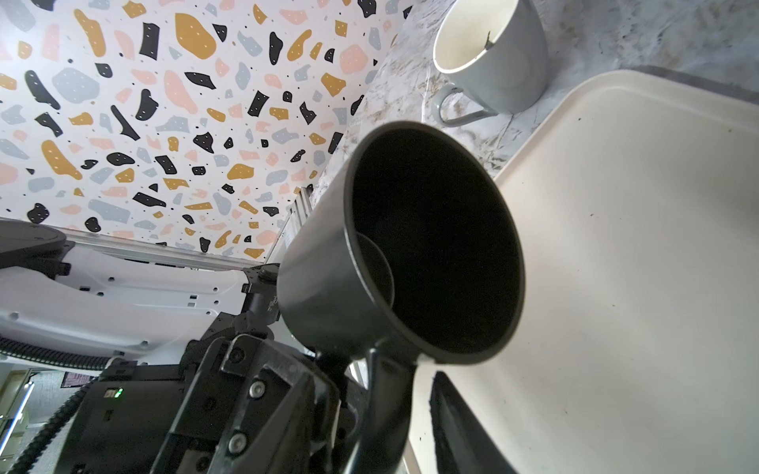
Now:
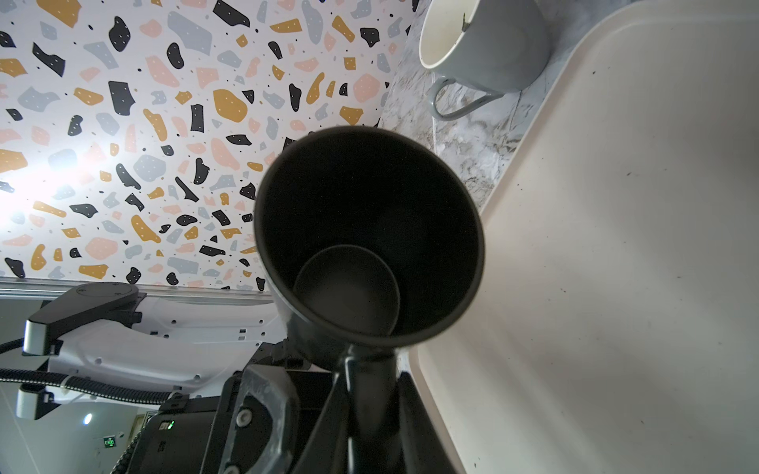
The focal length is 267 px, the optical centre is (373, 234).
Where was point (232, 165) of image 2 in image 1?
[188, 107]
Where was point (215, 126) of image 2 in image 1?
[172, 57]
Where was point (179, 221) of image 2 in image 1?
[110, 158]
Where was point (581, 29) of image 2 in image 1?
[575, 75]
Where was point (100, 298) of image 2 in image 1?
[15, 241]
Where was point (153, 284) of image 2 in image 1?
[66, 227]
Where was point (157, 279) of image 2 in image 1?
[71, 222]
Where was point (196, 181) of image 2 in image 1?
[139, 116]
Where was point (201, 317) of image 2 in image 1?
[144, 279]
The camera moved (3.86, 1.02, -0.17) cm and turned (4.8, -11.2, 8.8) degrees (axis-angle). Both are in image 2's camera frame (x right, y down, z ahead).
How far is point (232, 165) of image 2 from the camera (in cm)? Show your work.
Same point in image 1: (188, 107)
Lens distortion: small, but non-square pixels can throw off triangulation
Depth by eye ≈ 62.0 cm
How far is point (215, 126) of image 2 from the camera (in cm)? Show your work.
Same point in image 1: (172, 57)
Lens distortion: small, but non-square pixels can throw off triangulation
Depth by eye ≈ 57.4 cm
